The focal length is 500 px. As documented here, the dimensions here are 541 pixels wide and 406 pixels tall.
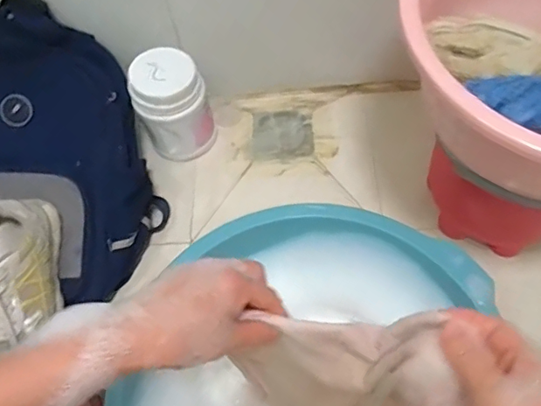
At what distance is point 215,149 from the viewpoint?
0.863 meters

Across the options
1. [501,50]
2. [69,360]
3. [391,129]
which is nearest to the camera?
[69,360]

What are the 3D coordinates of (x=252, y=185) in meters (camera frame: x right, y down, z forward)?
(-0.030, -0.028, 0.832)

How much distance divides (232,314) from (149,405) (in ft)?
0.840

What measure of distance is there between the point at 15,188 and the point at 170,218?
0.222m

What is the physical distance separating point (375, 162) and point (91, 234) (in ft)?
1.504

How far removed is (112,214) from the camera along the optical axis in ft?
2.399

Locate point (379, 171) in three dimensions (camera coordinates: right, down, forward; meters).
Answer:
(0.182, -0.052, 0.829)

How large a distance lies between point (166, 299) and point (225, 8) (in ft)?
1.887

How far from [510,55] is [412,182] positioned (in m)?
0.320

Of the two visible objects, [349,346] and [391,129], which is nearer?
[349,346]

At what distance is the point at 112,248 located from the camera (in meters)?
0.709

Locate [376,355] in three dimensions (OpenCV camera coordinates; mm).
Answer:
(80, 115, 376)

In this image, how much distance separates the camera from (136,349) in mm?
299

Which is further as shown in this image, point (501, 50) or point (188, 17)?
point (188, 17)

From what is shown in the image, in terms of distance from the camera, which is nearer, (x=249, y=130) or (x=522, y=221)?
(x=522, y=221)

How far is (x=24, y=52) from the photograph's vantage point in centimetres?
77.6

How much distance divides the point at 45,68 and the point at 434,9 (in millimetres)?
576

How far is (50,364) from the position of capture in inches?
11.08

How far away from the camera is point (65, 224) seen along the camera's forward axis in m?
0.729

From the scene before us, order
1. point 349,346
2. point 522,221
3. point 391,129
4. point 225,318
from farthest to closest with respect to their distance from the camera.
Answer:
point 391,129 → point 522,221 → point 349,346 → point 225,318

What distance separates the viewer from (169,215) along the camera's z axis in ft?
2.627

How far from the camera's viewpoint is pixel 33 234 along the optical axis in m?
0.674
